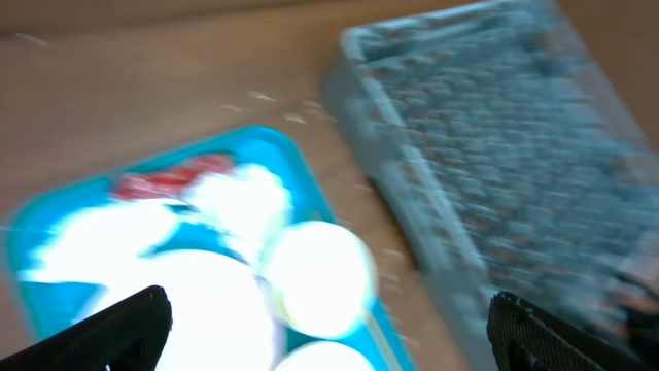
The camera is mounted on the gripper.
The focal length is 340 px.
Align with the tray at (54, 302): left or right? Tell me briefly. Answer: From the hand's current position, the tray at (54, 302) is to the left.
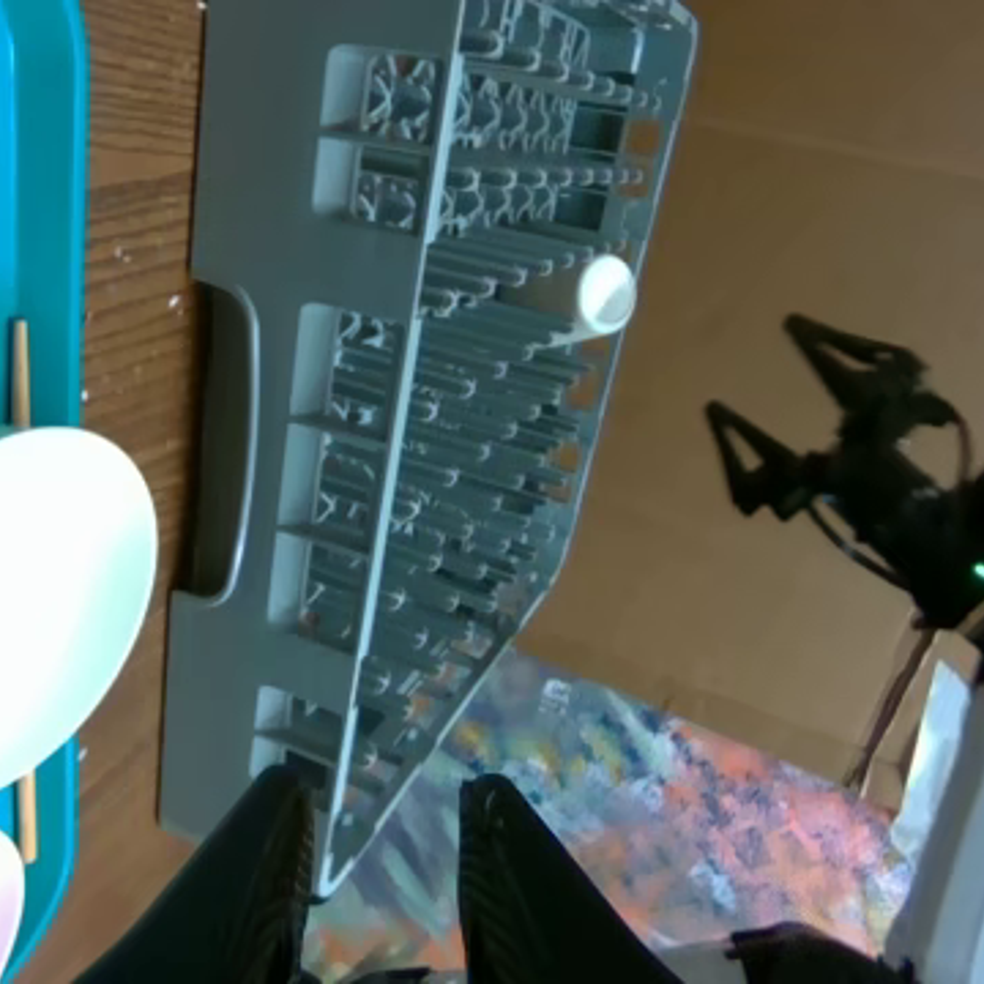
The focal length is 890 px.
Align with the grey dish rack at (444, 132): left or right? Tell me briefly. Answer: From the hand's current position, the grey dish rack at (444, 132) is to the right.
